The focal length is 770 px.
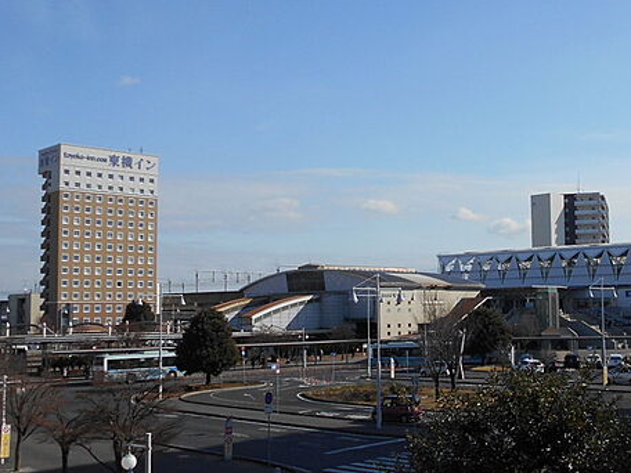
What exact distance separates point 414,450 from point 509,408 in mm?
1264

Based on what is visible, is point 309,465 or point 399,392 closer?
point 309,465

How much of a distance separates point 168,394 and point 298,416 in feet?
58.0

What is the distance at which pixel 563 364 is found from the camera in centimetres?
7093

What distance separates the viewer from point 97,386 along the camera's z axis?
62.5m

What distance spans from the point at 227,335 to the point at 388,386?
16.4 m

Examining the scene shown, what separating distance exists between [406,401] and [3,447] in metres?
20.5

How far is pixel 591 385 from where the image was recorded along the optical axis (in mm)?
9342

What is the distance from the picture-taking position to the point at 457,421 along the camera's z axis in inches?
353

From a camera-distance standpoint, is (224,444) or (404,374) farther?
(404,374)

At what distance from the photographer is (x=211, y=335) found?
65.0 metres

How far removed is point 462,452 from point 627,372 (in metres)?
60.3

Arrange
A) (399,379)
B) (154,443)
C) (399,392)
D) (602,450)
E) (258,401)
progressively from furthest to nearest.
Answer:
(399,379)
(258,401)
(399,392)
(154,443)
(602,450)

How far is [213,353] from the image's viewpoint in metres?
64.8

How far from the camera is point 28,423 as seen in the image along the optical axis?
33088mm

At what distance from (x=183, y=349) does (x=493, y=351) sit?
3125 cm

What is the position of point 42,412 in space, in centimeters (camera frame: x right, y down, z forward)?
(-1098, 720, 3307)

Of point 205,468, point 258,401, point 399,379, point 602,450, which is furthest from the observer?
point 399,379

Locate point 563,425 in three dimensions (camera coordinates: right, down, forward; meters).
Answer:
(2.77, 2.12, 8.37)

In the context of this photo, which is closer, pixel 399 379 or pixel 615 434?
pixel 615 434

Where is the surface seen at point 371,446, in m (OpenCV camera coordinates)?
(2.69, 9.92, 36.48)

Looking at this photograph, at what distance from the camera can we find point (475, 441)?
8541 mm

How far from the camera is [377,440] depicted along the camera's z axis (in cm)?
3804
